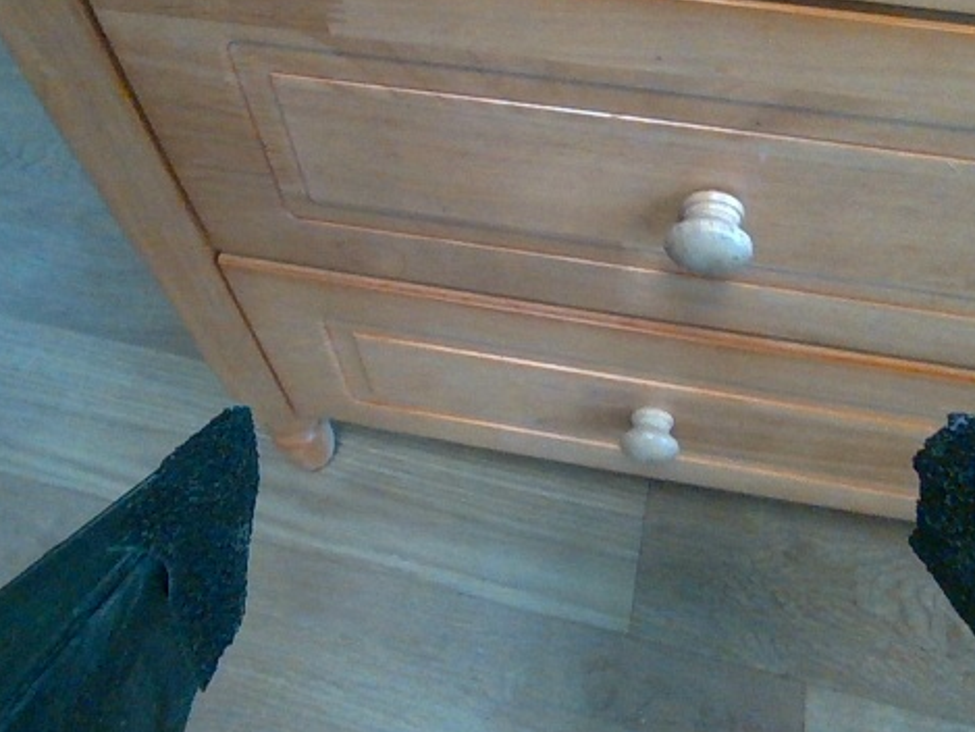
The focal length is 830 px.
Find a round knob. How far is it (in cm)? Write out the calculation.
Location: (709, 244)
Edge pixels: (696, 272), (733, 198)
Size in pixels = √((733 - 696)² + (272 - 198)²) = 83 px
True size ≈ 2.5 cm
Distance = focal length × true size / size in pixels = 830 × 2.5 / 83 = 25.0 cm
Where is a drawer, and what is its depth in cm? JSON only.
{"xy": [955, 188], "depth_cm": 22.6}
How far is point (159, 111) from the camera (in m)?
0.27
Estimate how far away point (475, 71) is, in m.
0.23
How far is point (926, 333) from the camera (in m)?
0.28
